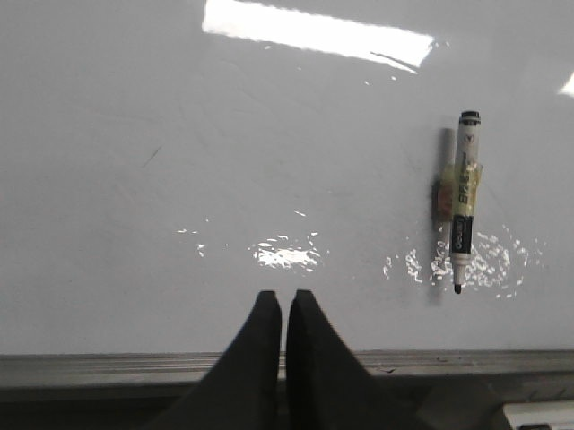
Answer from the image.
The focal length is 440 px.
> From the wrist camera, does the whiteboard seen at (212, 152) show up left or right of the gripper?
left
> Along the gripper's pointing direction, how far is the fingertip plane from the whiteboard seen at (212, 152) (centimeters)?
18.2 centimeters
